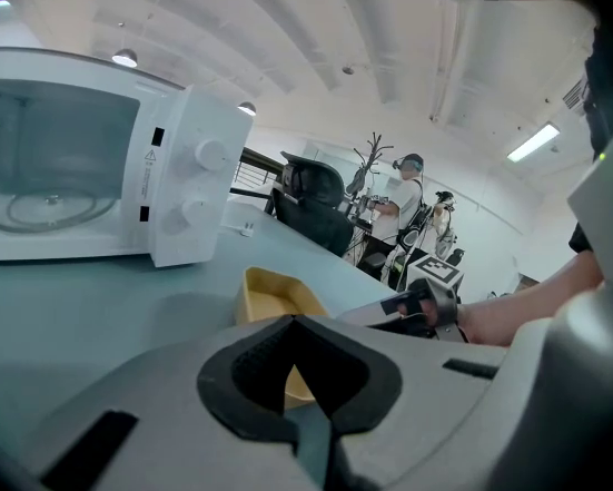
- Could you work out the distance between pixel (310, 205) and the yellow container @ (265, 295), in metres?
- About 0.454 m, straight-line.
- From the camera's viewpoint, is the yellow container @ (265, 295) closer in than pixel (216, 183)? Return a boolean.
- False
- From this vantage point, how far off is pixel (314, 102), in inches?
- 147.9 in, roughly.
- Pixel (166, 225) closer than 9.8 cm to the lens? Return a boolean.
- False
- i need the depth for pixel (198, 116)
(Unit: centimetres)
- It's 13.3 cm away.
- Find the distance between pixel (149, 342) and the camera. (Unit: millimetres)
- 118 mm or so.
